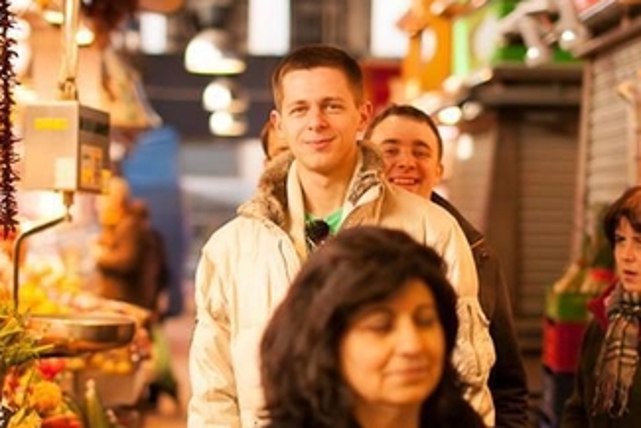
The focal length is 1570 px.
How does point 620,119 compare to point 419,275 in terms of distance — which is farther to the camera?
point 620,119

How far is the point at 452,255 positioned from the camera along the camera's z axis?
11.6 feet

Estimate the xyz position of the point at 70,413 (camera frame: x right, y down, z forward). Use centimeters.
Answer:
(-93, 74, 584)

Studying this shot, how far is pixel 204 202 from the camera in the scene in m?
32.0

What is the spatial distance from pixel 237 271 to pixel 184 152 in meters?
30.1

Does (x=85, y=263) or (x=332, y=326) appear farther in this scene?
(x=85, y=263)

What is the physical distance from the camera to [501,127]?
10918 mm

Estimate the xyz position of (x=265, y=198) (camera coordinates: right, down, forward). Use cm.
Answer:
(-13, -4, 357)

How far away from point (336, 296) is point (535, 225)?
8664mm

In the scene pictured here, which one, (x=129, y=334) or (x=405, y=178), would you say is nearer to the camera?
(x=405, y=178)

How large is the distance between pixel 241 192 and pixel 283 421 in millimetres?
29820

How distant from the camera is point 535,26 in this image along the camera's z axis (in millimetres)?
10131

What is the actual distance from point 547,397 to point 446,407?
549cm

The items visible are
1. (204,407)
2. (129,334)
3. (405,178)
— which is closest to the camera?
(204,407)

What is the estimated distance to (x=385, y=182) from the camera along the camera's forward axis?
3.56m

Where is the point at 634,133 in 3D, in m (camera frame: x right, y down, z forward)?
(1.43, -0.37, 7.19)

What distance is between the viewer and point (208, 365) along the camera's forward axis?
3.47m

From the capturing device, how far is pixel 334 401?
7.75 ft

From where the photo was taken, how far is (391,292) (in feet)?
7.73

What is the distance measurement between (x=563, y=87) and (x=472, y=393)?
25.7ft

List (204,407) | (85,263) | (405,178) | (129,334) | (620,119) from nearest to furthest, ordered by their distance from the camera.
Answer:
(204,407)
(405,178)
(129,334)
(620,119)
(85,263)

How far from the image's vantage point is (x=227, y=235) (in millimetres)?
3519

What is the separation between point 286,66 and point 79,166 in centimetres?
245
